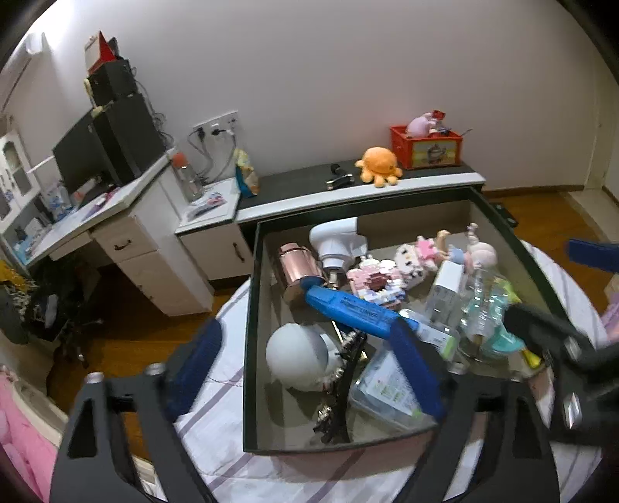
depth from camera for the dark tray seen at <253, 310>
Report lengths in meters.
0.193 meters
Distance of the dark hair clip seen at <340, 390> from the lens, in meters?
0.151 meters
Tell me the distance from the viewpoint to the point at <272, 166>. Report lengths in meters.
1.171 meters
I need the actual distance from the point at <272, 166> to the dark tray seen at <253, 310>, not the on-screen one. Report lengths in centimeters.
110.5 centimeters
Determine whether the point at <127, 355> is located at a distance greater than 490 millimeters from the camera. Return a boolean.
true
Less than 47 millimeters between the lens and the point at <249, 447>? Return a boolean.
false
